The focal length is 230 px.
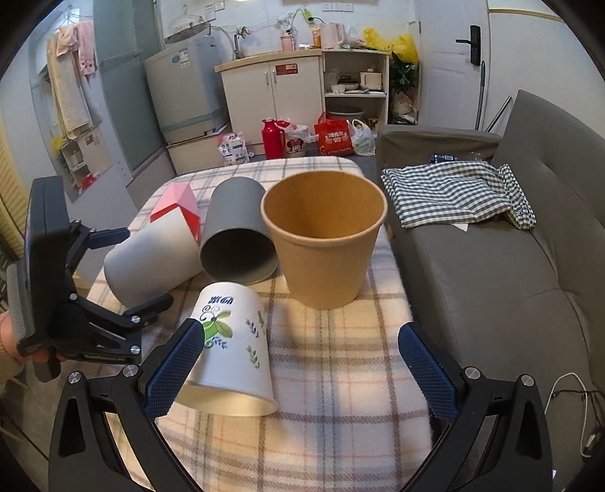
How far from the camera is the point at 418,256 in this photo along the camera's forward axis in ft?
1.717

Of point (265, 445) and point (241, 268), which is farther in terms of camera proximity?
point (241, 268)

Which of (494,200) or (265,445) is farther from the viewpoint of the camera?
(494,200)

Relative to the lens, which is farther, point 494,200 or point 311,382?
point 494,200

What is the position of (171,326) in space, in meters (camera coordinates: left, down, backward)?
(0.128, 0.070, -0.193)

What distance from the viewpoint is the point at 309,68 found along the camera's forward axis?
1220mm

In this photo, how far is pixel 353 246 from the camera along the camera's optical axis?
0.136 m

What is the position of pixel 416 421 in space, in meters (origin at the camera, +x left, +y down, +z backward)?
(-0.081, 0.120, -0.121)

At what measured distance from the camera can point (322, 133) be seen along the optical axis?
1439 millimetres

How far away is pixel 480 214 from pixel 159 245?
2.402 feet

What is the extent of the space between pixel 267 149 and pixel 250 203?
136.0 cm

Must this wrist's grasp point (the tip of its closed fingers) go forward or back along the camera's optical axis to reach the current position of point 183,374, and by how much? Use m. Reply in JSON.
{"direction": "back", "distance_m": 0.049}

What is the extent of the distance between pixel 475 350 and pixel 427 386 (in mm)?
392

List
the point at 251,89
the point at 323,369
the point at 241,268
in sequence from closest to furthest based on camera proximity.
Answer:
the point at 323,369 < the point at 241,268 < the point at 251,89

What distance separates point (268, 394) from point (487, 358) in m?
0.429

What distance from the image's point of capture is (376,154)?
81.8 centimetres

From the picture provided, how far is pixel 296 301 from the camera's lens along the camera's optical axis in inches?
8.10

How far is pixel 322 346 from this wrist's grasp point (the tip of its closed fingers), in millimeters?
59

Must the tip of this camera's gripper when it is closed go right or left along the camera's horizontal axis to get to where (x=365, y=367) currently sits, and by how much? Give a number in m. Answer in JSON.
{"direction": "right", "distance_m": 0.047}

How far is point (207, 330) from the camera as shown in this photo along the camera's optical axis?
122mm

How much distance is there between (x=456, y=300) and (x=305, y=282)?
1.297 ft

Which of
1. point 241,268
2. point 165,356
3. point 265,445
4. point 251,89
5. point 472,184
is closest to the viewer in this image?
point 165,356

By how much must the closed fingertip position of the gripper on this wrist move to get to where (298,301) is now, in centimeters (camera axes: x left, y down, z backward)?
(0.5, 0.6, -7.6)

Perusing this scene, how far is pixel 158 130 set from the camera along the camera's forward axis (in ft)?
4.661

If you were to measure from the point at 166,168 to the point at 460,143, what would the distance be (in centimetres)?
197.7

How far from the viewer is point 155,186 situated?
4.830 ft

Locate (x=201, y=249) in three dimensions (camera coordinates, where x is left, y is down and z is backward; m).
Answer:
(0.085, -0.004, -0.181)
